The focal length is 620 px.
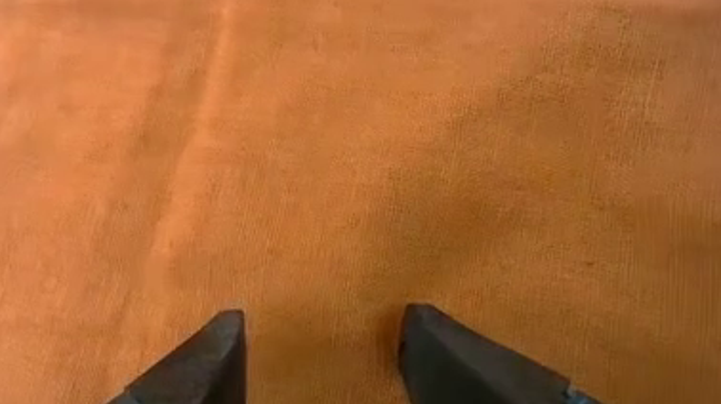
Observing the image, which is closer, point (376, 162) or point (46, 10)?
point (376, 162)

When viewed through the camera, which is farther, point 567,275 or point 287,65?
point 287,65

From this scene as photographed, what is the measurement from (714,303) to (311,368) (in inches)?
2.69

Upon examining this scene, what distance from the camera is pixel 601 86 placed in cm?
12.4

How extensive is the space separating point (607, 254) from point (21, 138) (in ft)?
0.445

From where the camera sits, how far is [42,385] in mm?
128

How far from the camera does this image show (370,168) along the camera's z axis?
0.124 m

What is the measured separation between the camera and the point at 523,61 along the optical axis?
0.416ft

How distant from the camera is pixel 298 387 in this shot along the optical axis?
0.115 m

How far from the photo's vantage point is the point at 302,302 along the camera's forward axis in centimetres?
11.9

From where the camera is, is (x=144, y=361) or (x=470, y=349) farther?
(x=144, y=361)

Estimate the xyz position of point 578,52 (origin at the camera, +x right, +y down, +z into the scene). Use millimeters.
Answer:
(41, -28, 125)

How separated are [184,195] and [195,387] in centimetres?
6.6

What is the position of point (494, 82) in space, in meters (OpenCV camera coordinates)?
(0.025, -0.023, 0.126)

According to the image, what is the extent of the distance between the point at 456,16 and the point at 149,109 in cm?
7.1

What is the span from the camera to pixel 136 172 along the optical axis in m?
0.137

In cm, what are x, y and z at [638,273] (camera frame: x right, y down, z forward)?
(4.7, 1.2, 11.2)

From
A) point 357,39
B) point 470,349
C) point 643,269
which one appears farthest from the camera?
point 357,39

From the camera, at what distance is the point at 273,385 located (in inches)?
4.54

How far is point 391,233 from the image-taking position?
0.119 metres

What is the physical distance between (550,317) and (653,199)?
27mm

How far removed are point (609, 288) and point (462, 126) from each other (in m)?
0.039

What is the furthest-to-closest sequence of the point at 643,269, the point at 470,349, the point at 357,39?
1. the point at 357,39
2. the point at 643,269
3. the point at 470,349
